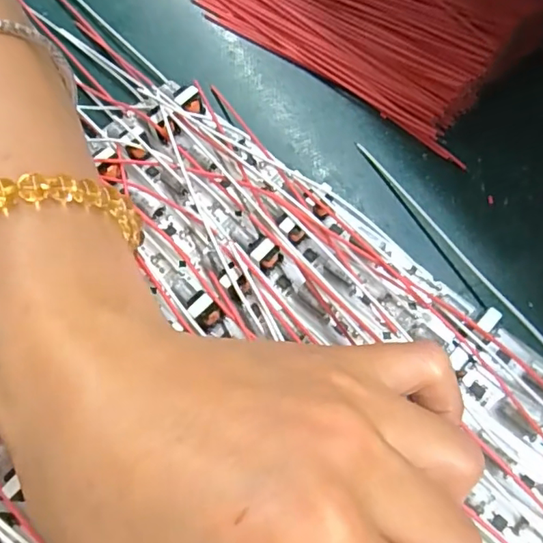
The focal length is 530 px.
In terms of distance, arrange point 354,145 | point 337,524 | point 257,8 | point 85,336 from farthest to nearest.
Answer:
point 257,8, point 354,145, point 85,336, point 337,524

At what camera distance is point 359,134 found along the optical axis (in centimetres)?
22.8

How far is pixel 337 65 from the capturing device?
0.238 meters

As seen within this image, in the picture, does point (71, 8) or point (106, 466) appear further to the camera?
point (71, 8)

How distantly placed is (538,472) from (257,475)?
110mm

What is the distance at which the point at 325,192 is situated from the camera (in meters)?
0.200

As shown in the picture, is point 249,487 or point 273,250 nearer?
point 249,487

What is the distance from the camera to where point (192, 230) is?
0.693 ft

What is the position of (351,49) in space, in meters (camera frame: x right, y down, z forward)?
(0.037, -0.102, 0.237)

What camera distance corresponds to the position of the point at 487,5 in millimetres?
227

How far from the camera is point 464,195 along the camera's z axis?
211 millimetres

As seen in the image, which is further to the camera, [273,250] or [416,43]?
[416,43]

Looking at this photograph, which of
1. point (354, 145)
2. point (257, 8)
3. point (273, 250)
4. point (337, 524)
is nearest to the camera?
point (337, 524)

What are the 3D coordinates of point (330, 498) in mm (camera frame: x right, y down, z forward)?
(11, 43, 103)

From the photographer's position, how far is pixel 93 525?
0.113 metres

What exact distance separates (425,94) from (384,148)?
0.093ft

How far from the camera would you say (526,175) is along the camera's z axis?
0.212m

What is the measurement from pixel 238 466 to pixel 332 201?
0.117 meters

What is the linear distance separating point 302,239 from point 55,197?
9.0 cm

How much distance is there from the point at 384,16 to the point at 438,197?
91mm

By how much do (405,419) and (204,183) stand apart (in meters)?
0.124

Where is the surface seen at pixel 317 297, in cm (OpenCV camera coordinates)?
(1.6, 0.9, 19.0)

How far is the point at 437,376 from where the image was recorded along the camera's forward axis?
0.148m
